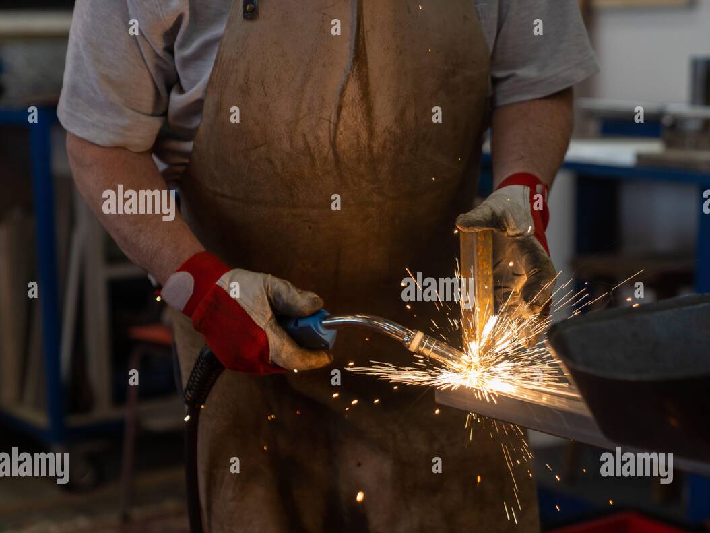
The true width of the welding glove near (517, 246) is 0.4 ft.
The estimated width of the second welding glove near (244, 315) is 0.5 ft.
The longest side of the welding glove near (517, 246) is approximately 0.8 ft.
Measured along its longest side, the second welding glove near (244, 315) is about 0.8 ft.
The span of the metal pipe near (475, 283) along its longest direction is 0.5 ft.
A string stretched from the black welding cable near (193, 408) to the second welding glove near (244, 315) would measure 0.8 ft.
